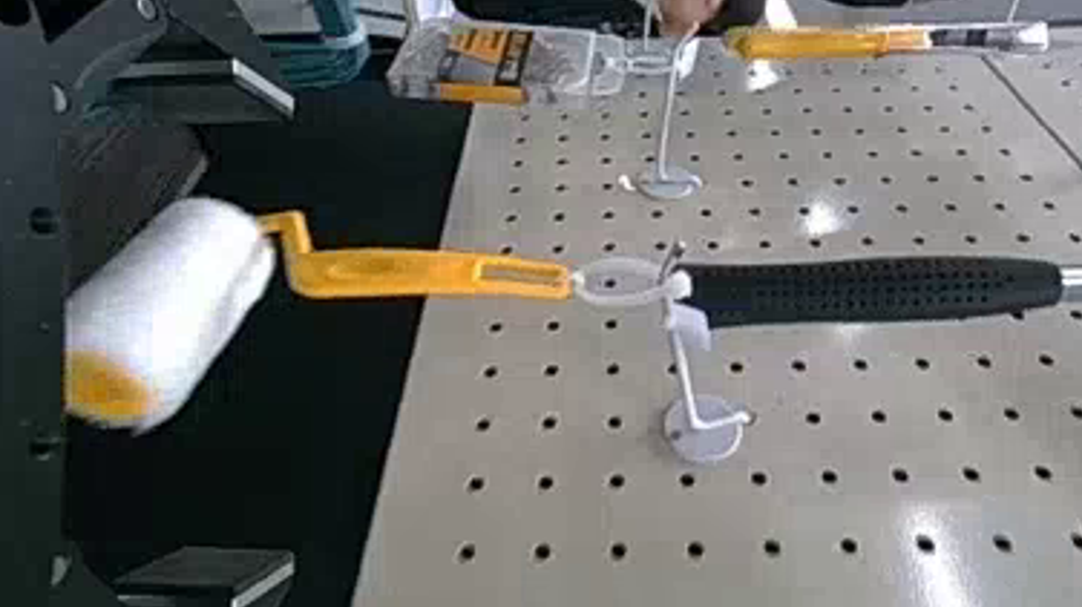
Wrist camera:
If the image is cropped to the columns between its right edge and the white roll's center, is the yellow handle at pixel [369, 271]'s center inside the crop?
Yes.
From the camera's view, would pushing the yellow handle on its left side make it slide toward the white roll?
No.
